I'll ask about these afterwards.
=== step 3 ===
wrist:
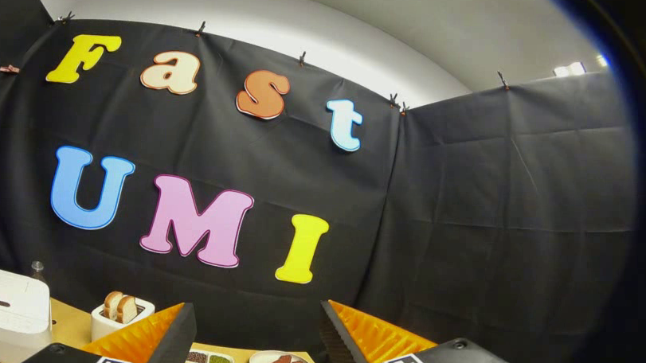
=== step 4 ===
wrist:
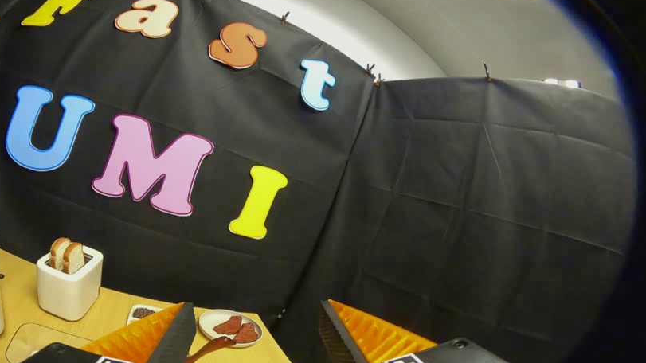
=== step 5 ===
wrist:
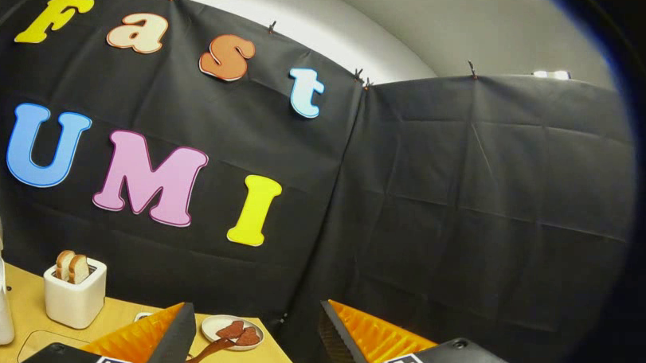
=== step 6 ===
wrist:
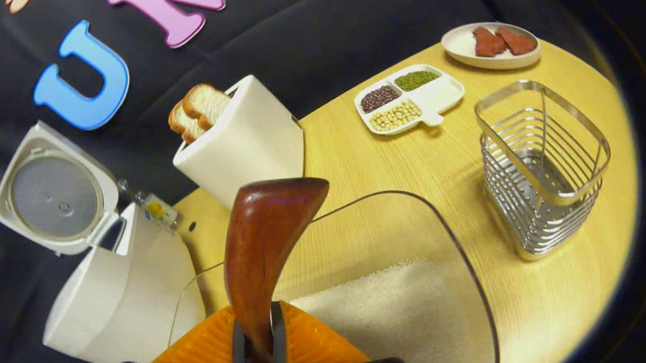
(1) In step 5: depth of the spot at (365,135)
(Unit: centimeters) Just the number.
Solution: 127.6
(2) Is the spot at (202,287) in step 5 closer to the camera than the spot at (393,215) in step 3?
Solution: Yes
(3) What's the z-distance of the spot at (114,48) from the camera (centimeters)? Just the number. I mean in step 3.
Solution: 68.9
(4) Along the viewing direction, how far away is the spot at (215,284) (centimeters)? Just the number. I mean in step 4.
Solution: 82.4
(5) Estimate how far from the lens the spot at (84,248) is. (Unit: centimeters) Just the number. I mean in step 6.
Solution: 33.0
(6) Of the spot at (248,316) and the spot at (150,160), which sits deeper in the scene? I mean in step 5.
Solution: spot at (248,316)
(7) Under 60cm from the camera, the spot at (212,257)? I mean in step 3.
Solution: No
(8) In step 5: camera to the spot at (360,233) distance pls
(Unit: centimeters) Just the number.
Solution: 105.0
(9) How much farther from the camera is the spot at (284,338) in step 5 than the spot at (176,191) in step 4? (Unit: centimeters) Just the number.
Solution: 24.8
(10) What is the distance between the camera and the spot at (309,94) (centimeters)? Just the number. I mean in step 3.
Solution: 112.1
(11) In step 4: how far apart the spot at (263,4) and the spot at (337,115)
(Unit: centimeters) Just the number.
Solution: 78.0
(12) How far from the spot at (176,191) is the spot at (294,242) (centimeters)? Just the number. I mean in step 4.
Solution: 53.2
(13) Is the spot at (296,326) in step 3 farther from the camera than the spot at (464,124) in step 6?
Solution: Yes
